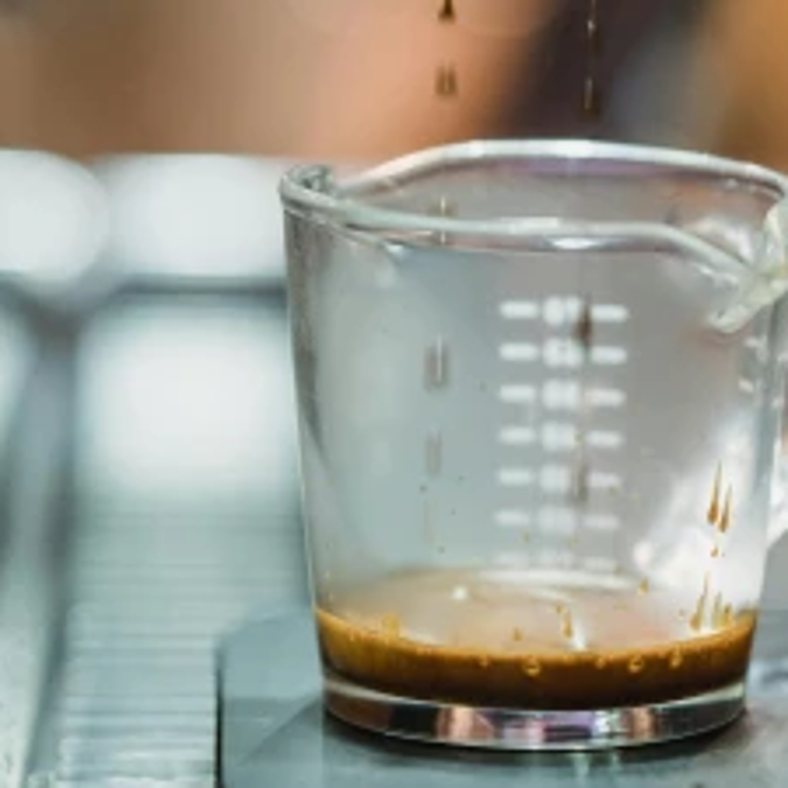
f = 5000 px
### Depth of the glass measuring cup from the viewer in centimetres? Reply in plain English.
I'd say 63.8 centimeters.

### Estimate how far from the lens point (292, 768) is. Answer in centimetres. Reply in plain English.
It's about 61.3 centimeters away.

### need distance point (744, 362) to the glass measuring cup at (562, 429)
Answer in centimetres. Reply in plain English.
Somewhere around 2.5 centimeters.

